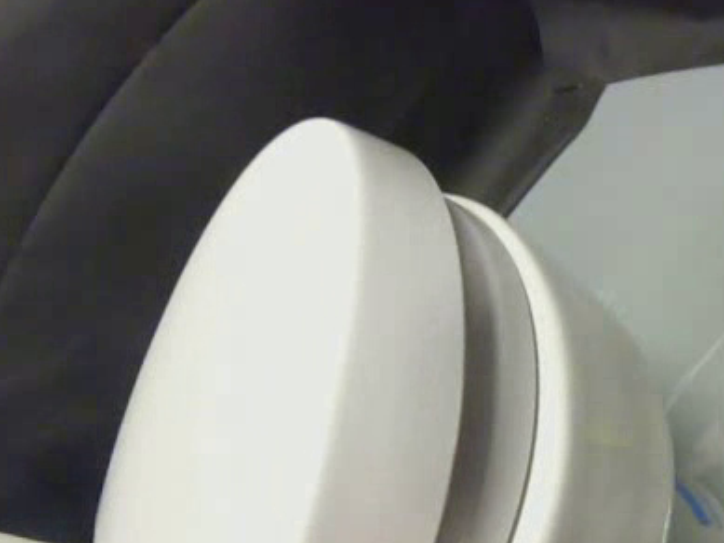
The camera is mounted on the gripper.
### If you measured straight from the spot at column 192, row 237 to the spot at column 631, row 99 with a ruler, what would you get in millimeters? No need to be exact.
594

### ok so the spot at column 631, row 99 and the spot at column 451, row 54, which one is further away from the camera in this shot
spot at column 451, row 54

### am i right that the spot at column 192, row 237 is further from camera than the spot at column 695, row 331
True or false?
True

